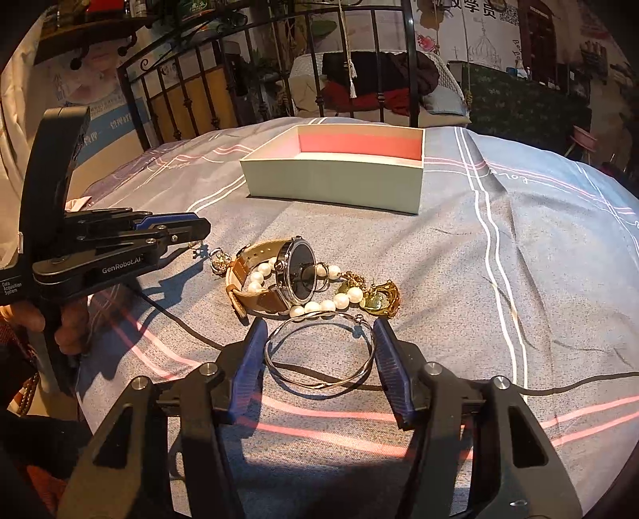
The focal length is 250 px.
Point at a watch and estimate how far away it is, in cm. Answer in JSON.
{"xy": [294, 267], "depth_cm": 14.2}
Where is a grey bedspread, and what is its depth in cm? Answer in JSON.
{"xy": [522, 228], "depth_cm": 17.5}
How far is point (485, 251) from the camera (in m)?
0.161
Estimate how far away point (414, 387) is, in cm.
6.4
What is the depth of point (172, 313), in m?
0.140
